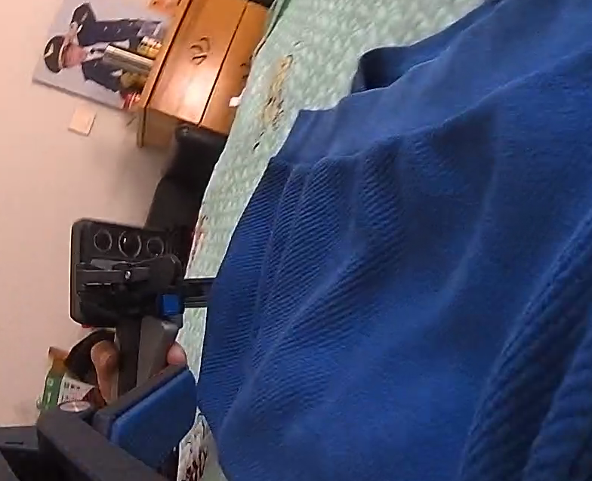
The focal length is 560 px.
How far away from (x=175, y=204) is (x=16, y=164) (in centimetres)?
66.7

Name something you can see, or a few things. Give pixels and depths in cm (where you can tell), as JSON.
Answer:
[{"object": "wooden dresser", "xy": [209, 49], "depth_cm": 157.7}, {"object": "sweater", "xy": [534, 215]}]

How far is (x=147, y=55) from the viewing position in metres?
1.922

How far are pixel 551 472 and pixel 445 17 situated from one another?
0.259 m

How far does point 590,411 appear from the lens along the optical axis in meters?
0.073

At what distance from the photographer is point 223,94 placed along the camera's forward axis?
1.584 m

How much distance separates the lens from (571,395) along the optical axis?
76 mm

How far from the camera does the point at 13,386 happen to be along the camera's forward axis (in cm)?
187.8

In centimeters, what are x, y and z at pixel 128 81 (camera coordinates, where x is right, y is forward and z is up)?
(-62.6, 196.1, 57.4)

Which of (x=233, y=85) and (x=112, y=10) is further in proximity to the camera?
(x=112, y=10)

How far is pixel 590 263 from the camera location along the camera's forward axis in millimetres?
80

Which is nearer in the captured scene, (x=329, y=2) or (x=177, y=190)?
(x=329, y=2)

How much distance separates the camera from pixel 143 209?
6.755 feet

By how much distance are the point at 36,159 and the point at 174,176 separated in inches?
23.46

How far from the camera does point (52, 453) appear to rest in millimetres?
84

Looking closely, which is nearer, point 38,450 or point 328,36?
point 38,450

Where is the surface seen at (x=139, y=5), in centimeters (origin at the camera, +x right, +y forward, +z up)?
(-63.8, 202.9, 90.5)
